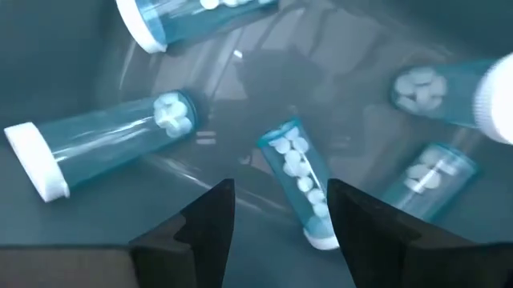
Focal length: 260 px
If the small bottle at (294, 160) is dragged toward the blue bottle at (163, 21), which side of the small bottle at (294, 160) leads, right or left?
Left
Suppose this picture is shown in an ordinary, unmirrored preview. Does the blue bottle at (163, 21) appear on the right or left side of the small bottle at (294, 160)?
Left
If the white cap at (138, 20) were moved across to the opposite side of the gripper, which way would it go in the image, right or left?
Right
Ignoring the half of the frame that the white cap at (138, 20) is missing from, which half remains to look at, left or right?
Left
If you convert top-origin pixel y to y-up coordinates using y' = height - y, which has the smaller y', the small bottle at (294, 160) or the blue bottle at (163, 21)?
The small bottle
